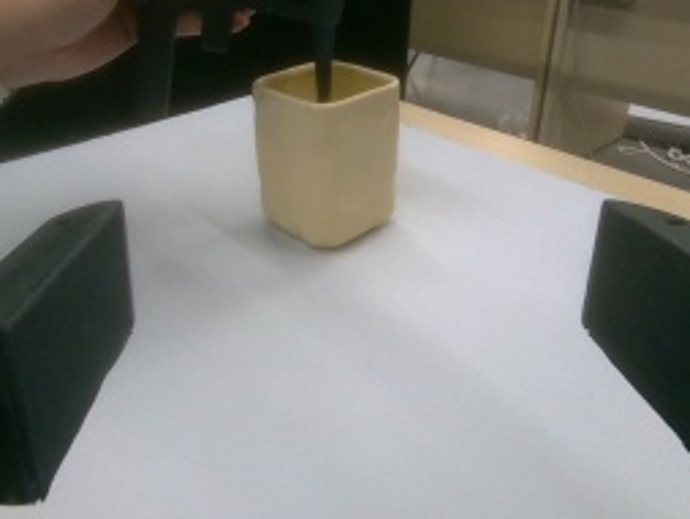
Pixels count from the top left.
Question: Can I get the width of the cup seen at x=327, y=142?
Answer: 9.4cm.

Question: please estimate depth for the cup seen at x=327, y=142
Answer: 37.1cm.

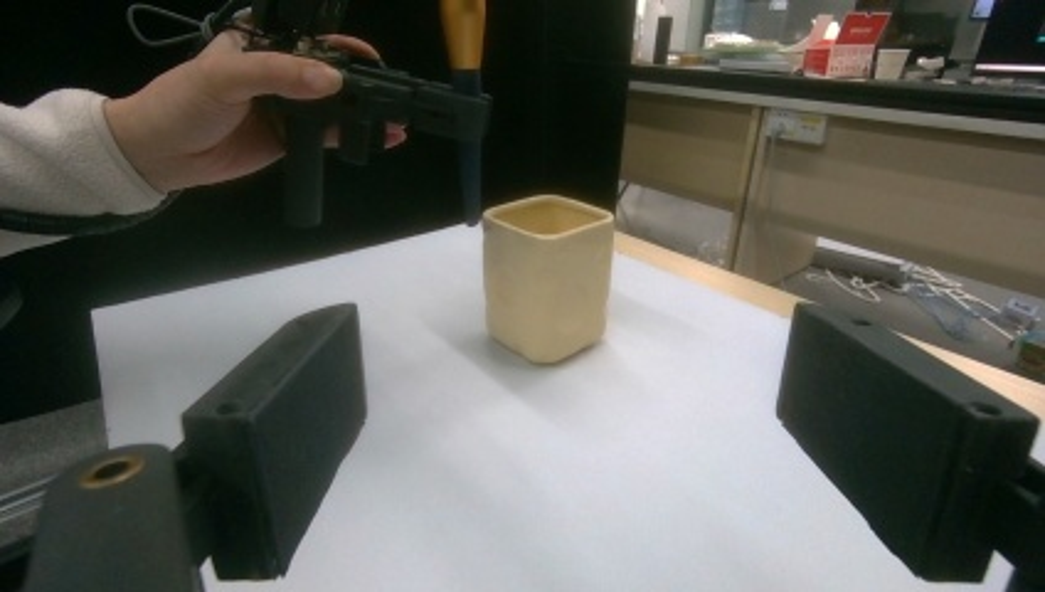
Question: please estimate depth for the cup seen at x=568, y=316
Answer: 40.1cm.

